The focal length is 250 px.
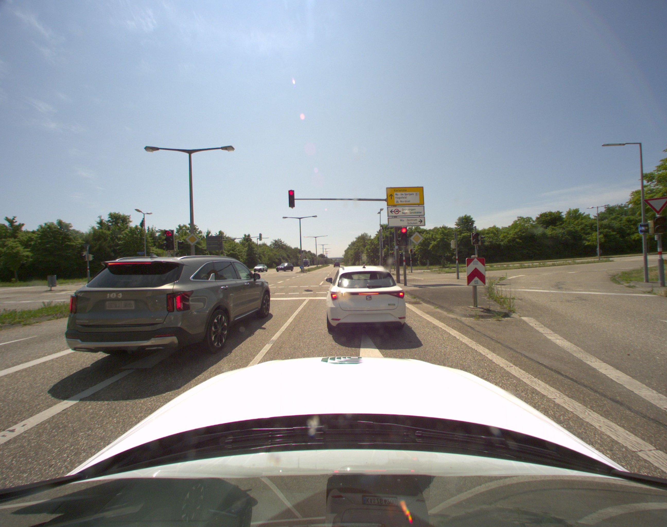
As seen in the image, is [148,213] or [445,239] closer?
[148,213]

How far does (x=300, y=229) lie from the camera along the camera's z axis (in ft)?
134

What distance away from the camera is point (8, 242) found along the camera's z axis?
40.8 m

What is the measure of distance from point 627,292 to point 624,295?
126 cm

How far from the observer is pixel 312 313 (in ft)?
24.8

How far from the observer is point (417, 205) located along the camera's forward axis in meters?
17.1

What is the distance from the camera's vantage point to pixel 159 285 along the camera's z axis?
3.57m

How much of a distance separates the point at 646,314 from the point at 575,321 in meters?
2.34

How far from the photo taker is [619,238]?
179 ft

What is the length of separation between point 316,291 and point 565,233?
68.5 metres

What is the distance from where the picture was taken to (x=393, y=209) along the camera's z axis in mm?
16949

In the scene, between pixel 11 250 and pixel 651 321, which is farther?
pixel 11 250

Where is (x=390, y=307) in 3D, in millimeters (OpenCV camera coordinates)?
(1020, 871, 4869)

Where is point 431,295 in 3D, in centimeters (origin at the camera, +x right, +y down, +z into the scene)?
(370, 130, 988)

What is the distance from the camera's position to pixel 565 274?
780 inches

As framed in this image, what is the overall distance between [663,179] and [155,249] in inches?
2658

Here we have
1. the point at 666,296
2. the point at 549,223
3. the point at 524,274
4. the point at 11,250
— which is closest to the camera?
the point at 666,296

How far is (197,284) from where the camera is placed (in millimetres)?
4021

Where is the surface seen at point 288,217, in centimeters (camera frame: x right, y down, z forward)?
(-808, -715, 4073)

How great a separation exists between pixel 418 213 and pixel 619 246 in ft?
223

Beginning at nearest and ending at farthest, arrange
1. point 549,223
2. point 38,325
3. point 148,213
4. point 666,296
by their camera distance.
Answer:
point 38,325, point 666,296, point 148,213, point 549,223

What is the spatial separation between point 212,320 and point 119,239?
60.2 meters

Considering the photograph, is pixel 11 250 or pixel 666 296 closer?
pixel 666 296
